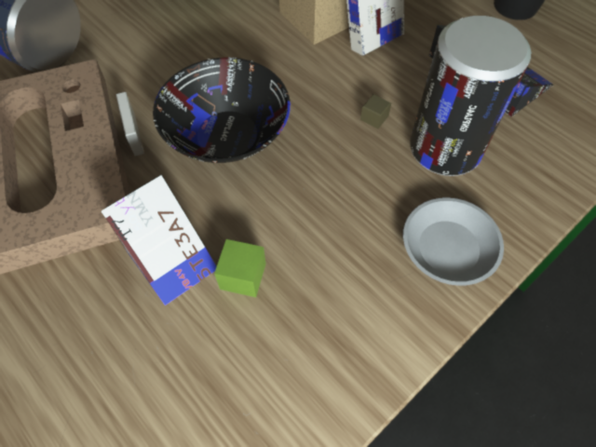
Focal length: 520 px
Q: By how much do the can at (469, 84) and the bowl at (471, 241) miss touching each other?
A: 0.032 metres
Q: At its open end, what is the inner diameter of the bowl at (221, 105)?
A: 0.115 metres
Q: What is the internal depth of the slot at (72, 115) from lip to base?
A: 0.018 metres
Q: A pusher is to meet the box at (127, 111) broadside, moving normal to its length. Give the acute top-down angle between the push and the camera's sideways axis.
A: 19 degrees
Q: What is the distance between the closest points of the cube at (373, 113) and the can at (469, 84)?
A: 0.029 metres
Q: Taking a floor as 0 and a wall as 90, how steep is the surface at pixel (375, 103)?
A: 0 degrees
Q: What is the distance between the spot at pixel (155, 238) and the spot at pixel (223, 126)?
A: 0.148 metres
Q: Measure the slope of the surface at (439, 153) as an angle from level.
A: 90 degrees
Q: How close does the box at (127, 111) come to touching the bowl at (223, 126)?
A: 0.021 metres
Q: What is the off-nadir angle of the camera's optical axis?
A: 30 degrees
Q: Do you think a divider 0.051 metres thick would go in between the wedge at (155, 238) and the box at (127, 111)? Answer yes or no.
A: yes
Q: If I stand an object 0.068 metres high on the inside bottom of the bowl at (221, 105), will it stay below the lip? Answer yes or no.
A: no
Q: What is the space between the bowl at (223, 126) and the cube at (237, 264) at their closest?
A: 0.068 metres
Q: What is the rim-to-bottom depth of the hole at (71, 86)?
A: 0.008 metres
